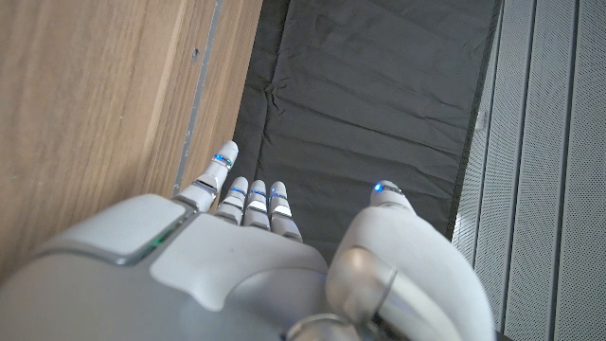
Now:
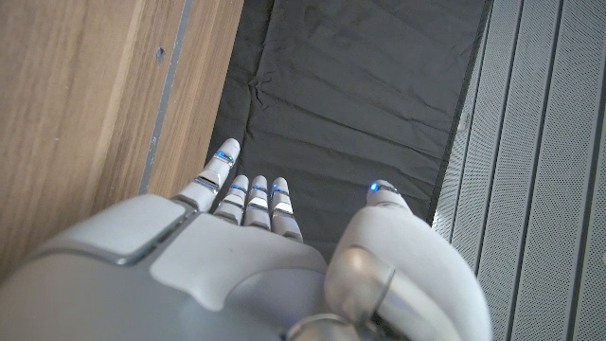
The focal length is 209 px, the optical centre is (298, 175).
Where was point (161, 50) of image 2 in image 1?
[196, 51]
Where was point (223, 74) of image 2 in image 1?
[243, 80]
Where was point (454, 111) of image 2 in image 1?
[470, 107]
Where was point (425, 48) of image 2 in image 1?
[437, 47]
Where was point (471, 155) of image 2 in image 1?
[492, 154]
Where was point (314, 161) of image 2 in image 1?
[330, 162]
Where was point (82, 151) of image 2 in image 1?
[137, 132]
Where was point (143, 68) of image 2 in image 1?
[182, 65]
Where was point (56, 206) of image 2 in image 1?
[117, 178]
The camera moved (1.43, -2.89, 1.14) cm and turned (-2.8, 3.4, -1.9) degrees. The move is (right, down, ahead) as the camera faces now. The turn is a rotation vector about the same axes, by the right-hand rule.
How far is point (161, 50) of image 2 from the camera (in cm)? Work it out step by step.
In image 1: (196, 51)
Lens distortion: small, but non-square pixels can throw off triangulation
Depth ≈ 21.6 cm
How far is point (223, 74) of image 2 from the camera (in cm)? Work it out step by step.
In image 1: (243, 80)
Lens distortion: small, but non-square pixels can throw off triangulation
Depth ≈ 48.3 cm
